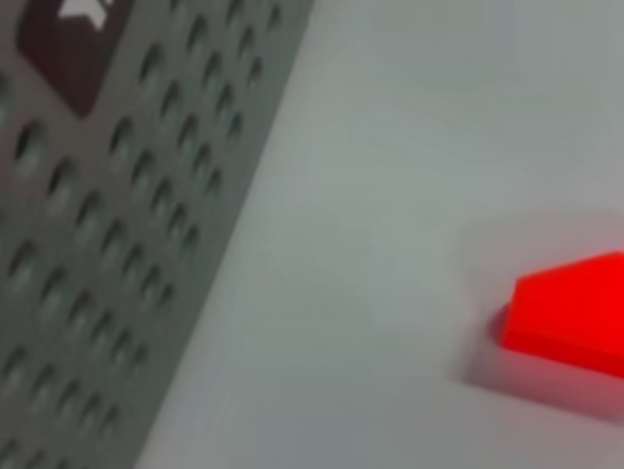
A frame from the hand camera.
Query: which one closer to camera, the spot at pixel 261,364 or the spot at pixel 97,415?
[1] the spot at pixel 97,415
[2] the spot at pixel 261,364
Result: [1] the spot at pixel 97,415
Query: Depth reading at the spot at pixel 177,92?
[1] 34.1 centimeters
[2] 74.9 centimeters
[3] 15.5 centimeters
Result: [3] 15.5 centimeters
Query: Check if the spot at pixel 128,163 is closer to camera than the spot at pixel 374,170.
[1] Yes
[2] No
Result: [1] Yes
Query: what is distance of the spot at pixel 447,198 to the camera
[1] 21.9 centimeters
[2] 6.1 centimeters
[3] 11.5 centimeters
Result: [1] 21.9 centimeters
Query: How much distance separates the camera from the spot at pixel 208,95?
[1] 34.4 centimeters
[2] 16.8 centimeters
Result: [2] 16.8 centimeters
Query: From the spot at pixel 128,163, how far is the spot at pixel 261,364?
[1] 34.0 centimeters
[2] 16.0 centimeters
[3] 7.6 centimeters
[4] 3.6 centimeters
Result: [3] 7.6 centimeters
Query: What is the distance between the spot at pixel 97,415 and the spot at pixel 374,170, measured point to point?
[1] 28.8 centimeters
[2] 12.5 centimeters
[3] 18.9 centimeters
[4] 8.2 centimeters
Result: [4] 8.2 centimeters
